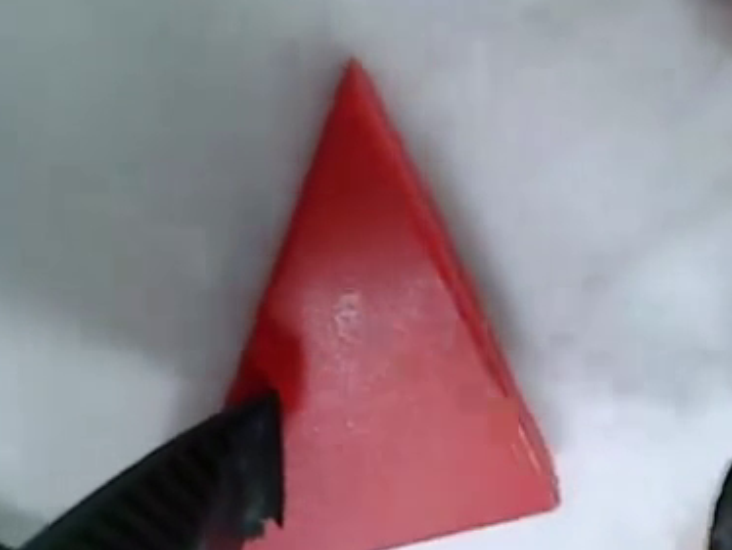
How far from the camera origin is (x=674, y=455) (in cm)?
12.8

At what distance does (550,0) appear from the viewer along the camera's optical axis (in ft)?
0.312

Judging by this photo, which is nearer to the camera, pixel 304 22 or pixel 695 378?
pixel 304 22

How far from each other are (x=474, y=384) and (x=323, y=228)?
1.18 inches

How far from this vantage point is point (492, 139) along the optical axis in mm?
104

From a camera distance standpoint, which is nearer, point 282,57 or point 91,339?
point 282,57

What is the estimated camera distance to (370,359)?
11.6 cm

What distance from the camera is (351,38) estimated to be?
98 mm

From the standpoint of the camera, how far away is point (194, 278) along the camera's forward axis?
0.382 feet

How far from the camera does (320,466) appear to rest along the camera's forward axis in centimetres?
12.7

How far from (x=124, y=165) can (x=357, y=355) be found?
0.038 m

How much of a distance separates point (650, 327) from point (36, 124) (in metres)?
0.082

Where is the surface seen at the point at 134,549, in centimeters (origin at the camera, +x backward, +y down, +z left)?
(-9.3, 2.9, 2.5)

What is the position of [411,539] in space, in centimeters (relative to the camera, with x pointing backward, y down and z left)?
(-13.5, 4.0, -0.7)

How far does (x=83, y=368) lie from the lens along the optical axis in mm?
126

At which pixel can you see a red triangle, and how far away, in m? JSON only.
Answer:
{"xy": [390, 359], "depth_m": 0.116}

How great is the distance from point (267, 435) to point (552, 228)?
0.046 m
